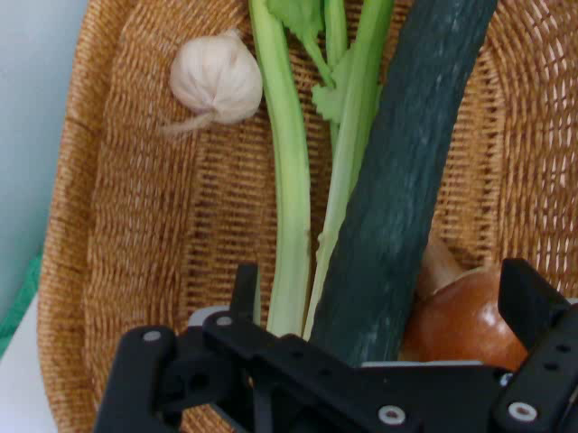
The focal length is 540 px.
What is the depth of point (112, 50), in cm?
27.9
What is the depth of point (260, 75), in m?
0.292
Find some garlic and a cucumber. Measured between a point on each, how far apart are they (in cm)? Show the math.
Garlic: at (215, 80), depth ≈ 27.5 cm
Cucumber: at (406, 179), depth ≈ 22.5 cm
Difference across the image ≈ 10.1 cm
Depth difference = 27.5 − 22.5 = 5.0 cm
Straight-line distance = √(difference across the image² + depth difference²) = √(10.1² + 5.0²) = 11.3 cm
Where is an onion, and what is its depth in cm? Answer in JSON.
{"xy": [465, 320], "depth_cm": 21.3}
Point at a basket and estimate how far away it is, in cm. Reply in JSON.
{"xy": [98, 226], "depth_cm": 28.1}
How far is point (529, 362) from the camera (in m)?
0.110
